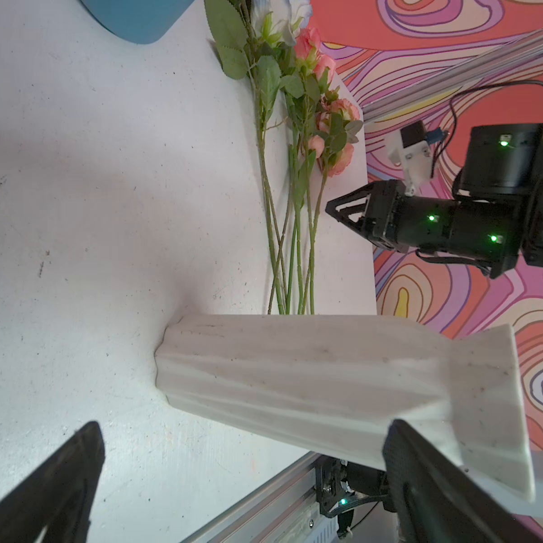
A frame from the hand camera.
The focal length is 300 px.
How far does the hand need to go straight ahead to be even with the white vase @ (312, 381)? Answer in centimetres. 6.4
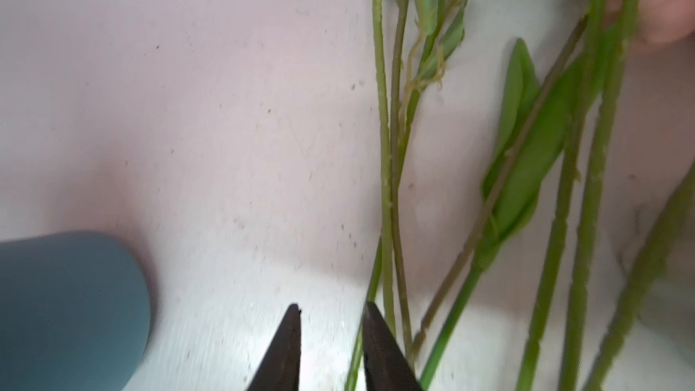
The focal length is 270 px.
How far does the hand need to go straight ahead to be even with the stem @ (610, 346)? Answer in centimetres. 1.3
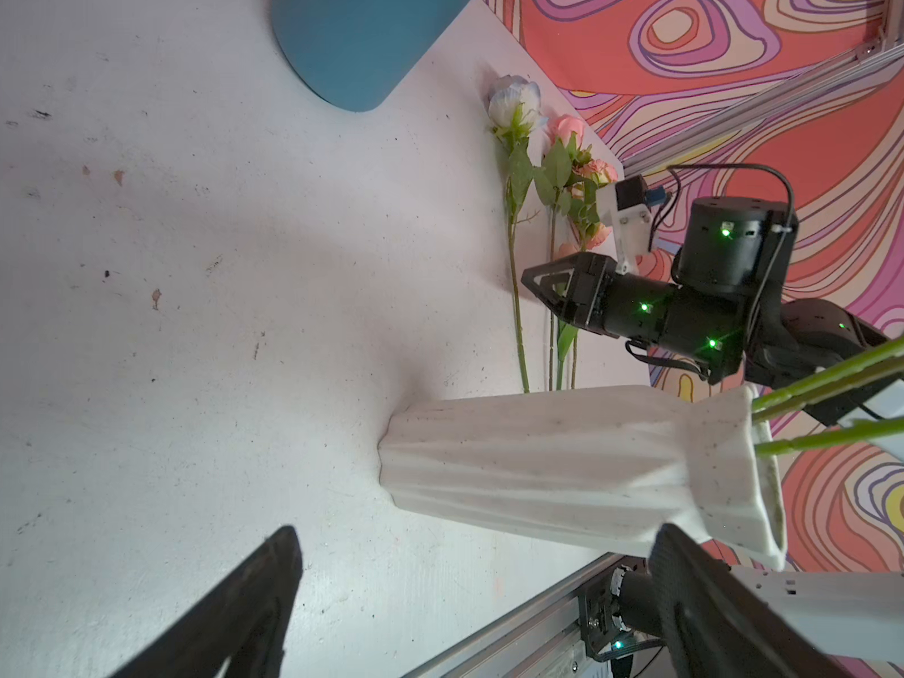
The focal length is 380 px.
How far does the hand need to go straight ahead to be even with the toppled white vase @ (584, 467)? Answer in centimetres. 7.0
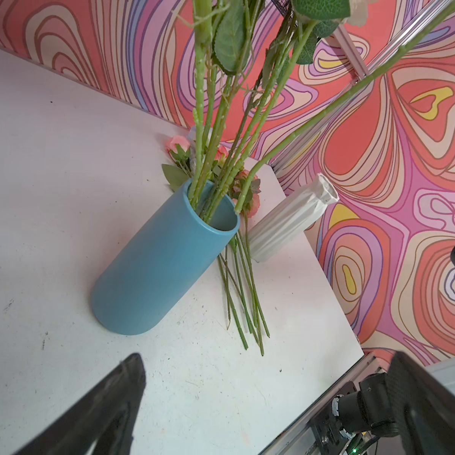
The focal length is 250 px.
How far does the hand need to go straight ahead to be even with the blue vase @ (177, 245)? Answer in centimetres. 14.9
